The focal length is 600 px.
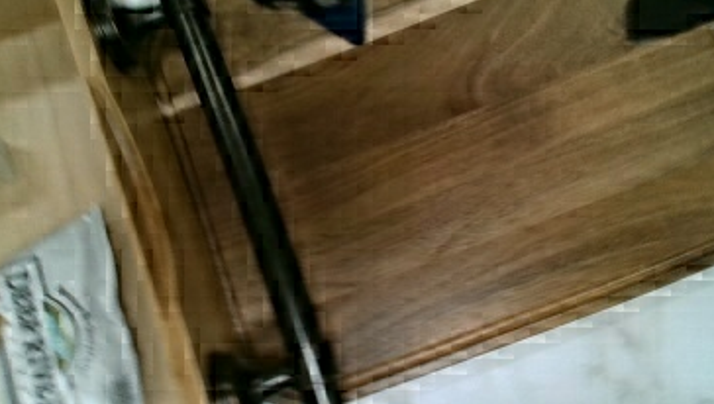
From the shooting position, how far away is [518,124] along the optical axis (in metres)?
0.403

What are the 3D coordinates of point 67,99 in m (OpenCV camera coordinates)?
(-0.192, -0.069, 0.410)

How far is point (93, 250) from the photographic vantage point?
0.371m

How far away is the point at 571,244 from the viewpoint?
38.8 cm

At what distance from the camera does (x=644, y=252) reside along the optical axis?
0.386 meters

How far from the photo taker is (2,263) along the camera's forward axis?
36.5 cm

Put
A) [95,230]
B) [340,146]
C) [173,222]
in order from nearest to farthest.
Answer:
[173,222] < [95,230] < [340,146]

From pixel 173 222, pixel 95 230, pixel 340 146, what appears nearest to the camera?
pixel 173 222

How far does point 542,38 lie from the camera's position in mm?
412

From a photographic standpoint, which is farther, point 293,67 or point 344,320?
point 293,67

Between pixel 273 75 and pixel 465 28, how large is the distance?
137 mm

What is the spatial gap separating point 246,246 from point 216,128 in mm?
90

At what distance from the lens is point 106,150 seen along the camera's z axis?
0.313 meters

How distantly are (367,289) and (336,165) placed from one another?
0.085m

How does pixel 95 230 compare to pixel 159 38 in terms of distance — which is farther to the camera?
pixel 159 38

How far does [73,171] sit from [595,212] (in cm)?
34.0

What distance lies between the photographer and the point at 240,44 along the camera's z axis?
423 mm

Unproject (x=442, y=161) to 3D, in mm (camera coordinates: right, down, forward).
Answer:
(57, -27, 402)

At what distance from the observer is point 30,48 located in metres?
0.416

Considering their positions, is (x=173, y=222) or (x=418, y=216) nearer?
(x=173, y=222)

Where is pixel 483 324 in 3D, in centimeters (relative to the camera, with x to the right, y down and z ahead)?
(8.0, 7.8, 38.3)

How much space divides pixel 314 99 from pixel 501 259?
165 millimetres

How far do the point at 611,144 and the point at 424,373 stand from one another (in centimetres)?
19.4
